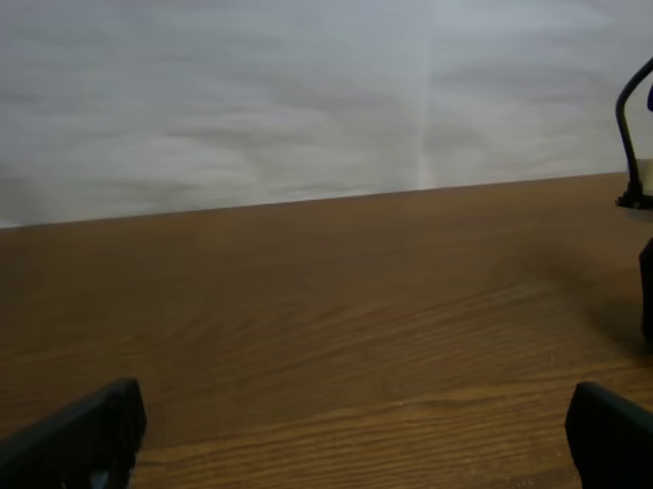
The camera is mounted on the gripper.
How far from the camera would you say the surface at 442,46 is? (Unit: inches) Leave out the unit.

22.8

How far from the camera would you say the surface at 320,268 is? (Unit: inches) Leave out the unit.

19.0

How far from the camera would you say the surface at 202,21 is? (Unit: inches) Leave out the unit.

20.4

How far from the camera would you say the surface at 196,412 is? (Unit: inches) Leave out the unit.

12.5

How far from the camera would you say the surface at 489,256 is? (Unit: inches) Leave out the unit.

19.5

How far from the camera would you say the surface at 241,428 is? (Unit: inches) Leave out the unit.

11.9

